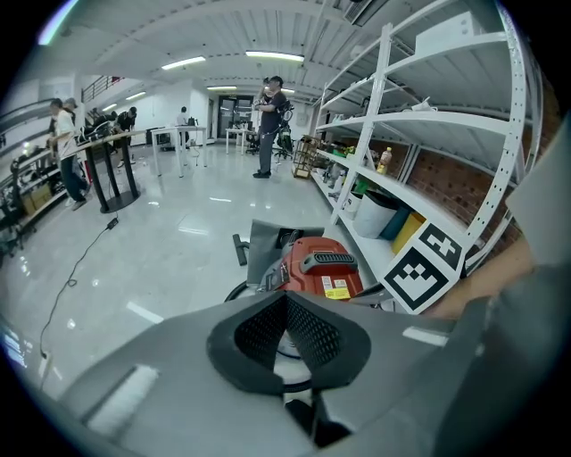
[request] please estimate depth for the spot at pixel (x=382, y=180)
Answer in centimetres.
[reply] 69 centimetres
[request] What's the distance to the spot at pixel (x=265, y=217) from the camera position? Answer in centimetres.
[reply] 121 centimetres
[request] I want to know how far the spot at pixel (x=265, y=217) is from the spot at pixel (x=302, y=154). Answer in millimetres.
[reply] 2009 millimetres
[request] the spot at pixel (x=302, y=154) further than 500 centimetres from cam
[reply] Nope
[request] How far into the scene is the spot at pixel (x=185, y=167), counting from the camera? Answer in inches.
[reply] 85 inches
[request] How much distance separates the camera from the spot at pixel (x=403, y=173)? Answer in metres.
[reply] 1.01 metres
